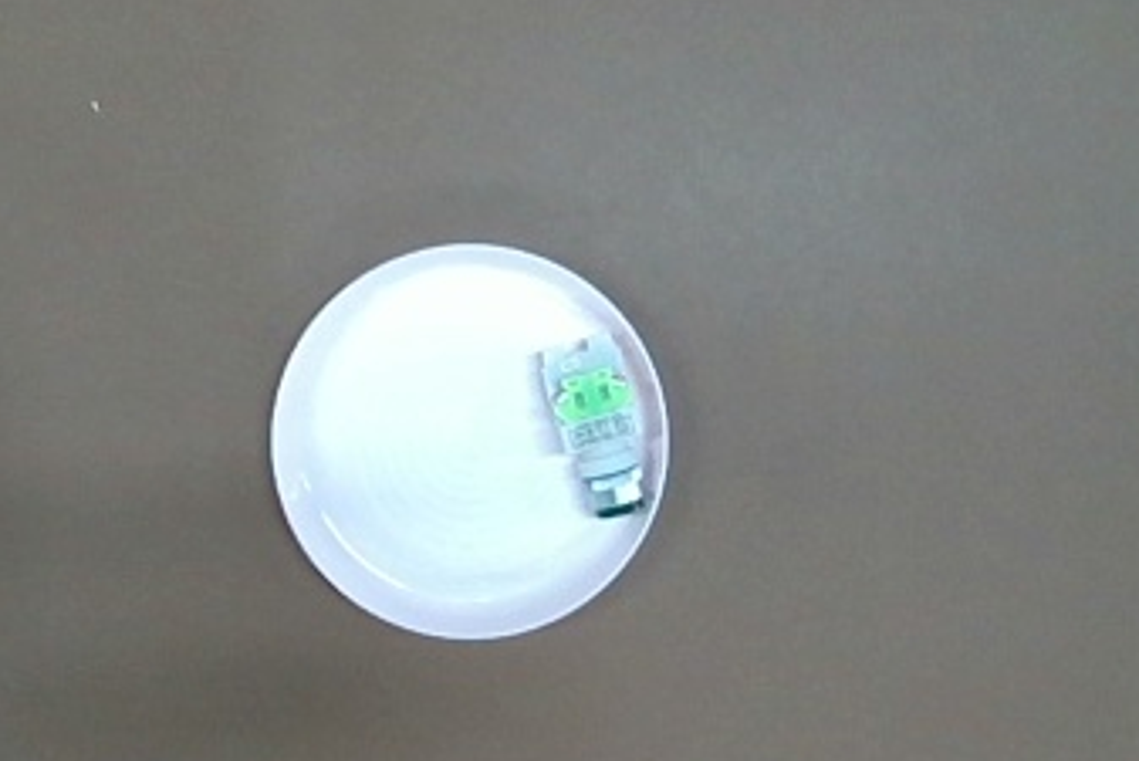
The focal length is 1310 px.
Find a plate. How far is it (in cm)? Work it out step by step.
Position in the image: (430, 492)
Opposite edges: (272, 441), (667, 441)
Span in the image = 667 − 272 = 395 px
True span ≈ 18.4 cm
Depth = focal length × true span ÷ span in the image = 1310 × 18.4 ÷ 395 = 61.0 cm
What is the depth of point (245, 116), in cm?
60.5
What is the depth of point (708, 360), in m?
0.618
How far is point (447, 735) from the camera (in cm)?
64.1
